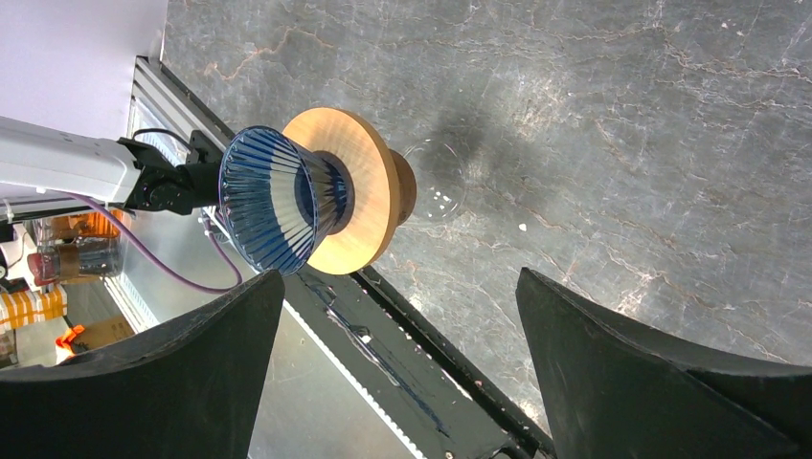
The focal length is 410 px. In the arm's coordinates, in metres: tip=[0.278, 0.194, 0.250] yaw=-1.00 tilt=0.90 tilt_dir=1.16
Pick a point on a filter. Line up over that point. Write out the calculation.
Filter: pixel (285, 188)
Spot straight below the gripper: (566, 209)
Gap right in the image ≈ -0.166 m
Gap up in the image ≈ 0.021 m
Image right, in the arm's axes = (cos(yaw), sin(yaw)) = (cos(-1.00), sin(-1.00)) = (0.540, -0.841)
Image up, in the arm's axes = (-sin(yaw), cos(yaw)) = (0.841, 0.540)
Move = gap right × image right + gap up × image up = -0.166 × (0.540, -0.841) + 0.021 × (0.841, 0.540) = (-0.072, 0.151) m
Target = tip + move = (0.278, 0.194) + (-0.072, 0.151) = (0.206, 0.345) m
Length of the move = √((-0.072)² + 0.151²) = 0.167 m
Lined up before the move (within 0.02 m)? 0.167 ≥ 0.02, so no
